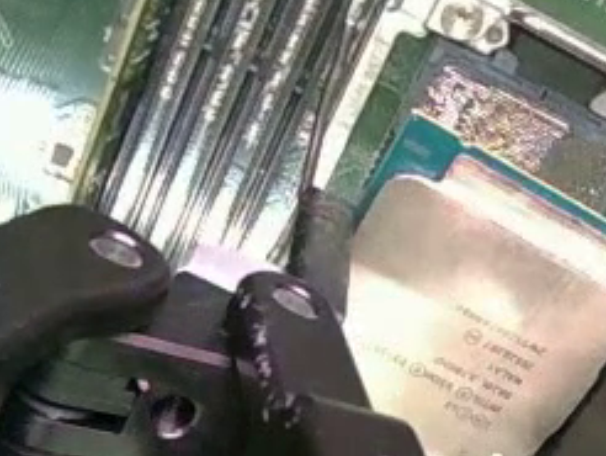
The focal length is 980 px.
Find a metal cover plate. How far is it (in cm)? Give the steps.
Position in the image: (484, 338)
Endpoints: (353, 269), (570, 408)
Size in pixels = sqrt((570 - 353)^2 + (408 - 269)^2) = 258 px
Physical size: about 4.0 cm
Depth = focal length * physical size / size in pixels = 980 * 4.0 / 258 = 15.2 cm
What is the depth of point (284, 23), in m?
0.202
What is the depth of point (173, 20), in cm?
20.1
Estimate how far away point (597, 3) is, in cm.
20.2
